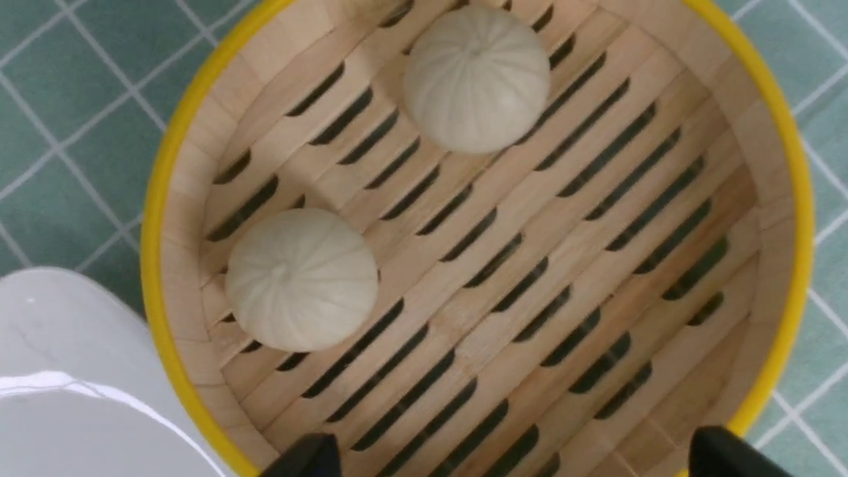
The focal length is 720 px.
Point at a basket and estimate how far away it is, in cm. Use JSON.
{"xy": [594, 252], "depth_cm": 28.5}
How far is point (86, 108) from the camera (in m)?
0.324
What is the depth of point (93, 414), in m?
0.302
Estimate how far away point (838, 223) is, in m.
0.311
